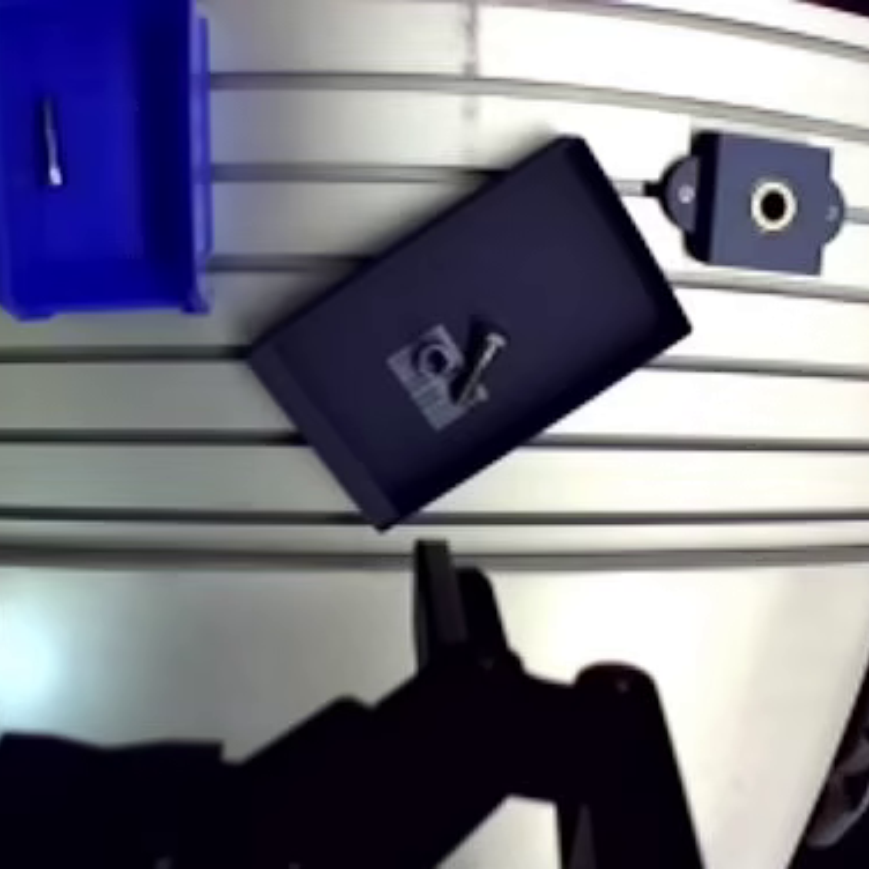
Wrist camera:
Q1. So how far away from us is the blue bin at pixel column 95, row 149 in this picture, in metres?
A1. 0.437

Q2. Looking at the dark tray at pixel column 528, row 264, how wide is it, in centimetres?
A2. 12.9

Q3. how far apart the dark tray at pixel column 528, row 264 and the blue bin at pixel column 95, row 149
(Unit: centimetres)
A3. 24.1

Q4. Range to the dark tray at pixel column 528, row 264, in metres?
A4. 0.467

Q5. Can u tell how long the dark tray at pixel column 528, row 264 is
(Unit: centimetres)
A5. 21.2

